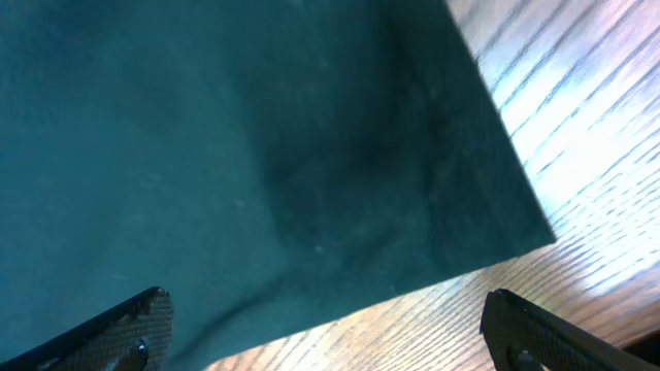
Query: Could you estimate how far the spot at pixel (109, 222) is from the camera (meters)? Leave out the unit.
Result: 0.186
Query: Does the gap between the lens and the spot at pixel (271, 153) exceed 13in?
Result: No.
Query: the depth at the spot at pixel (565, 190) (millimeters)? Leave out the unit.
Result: 142
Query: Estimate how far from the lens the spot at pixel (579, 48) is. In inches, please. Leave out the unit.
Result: 4.6
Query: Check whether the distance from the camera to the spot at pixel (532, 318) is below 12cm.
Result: Yes.
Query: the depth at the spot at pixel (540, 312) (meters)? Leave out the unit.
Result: 0.075
